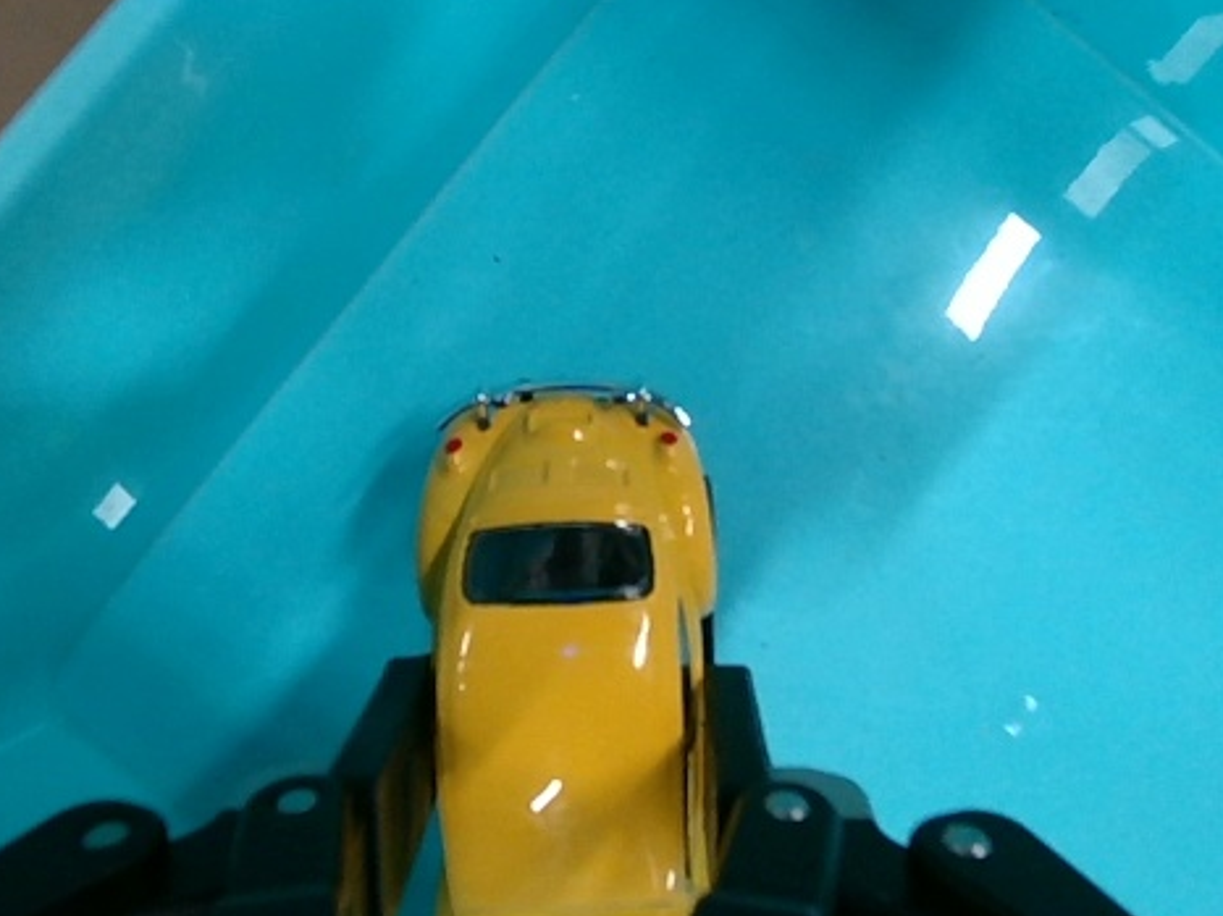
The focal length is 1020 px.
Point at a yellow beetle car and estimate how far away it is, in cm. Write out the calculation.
Location: (568, 531)
Edge pixels: (436, 682), (702, 682)
Span in pixels = 702 - 436 = 266 px
Actual span ≈ 3.6 cm
Distance from the camera = focal length * actual span / span in pixels = 1020 * 3.6 / 266 = 13.8 cm
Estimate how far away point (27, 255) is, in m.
0.10
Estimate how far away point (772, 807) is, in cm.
11.4
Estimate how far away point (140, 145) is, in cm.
10.1
